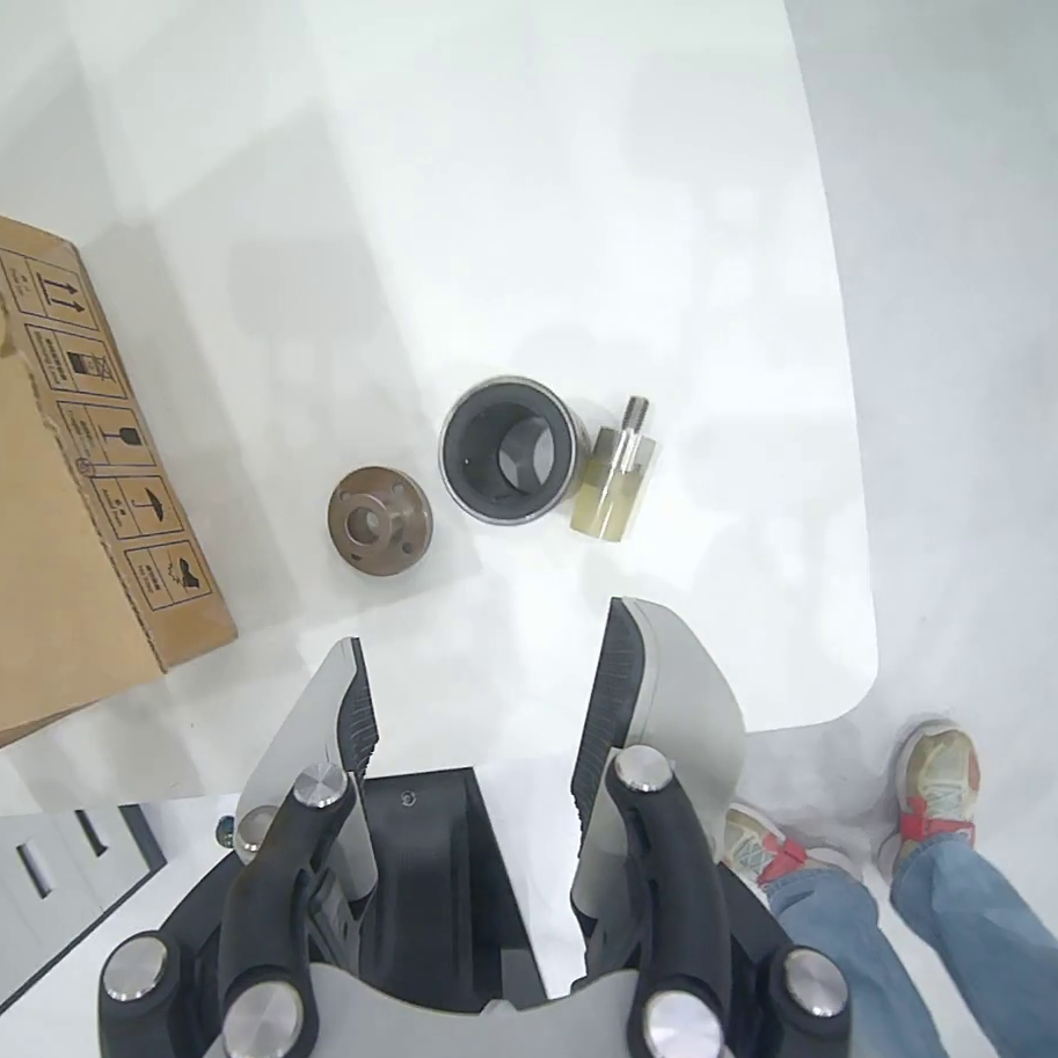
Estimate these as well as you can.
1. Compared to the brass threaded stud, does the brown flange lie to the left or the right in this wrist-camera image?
left
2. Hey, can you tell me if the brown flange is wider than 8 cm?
No.
